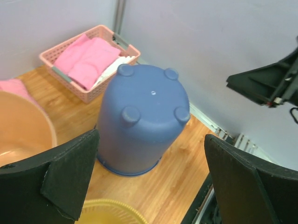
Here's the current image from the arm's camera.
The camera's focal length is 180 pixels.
The peach-coloured tub located at (23, 125) is located 421 mm from the end effector's fingertips.
